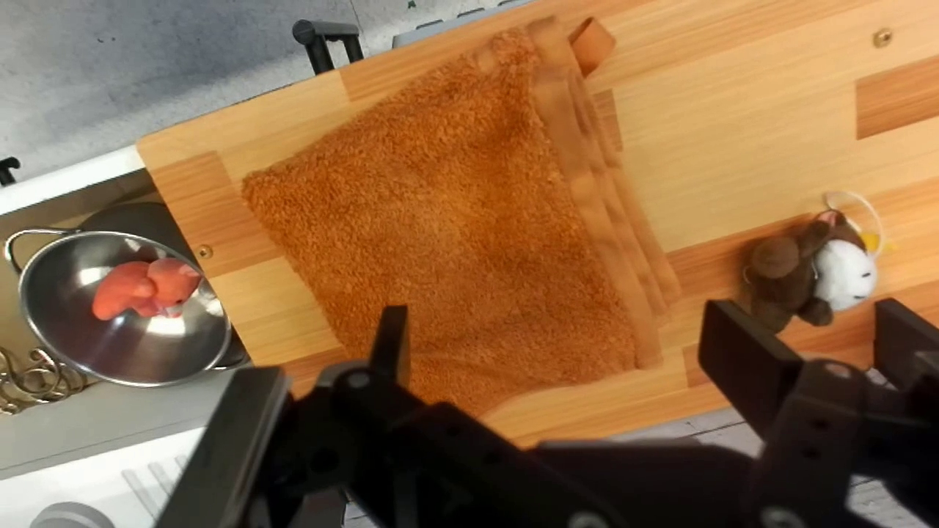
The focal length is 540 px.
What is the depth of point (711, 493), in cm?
8.4
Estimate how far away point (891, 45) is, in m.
0.24
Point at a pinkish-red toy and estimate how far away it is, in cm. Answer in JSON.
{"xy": [146, 287], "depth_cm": 34.9}
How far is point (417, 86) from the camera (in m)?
0.24
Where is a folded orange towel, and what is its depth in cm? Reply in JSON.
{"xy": [454, 213], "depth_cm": 25.5}
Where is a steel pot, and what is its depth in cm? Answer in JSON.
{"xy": [67, 336], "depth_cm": 34.9}
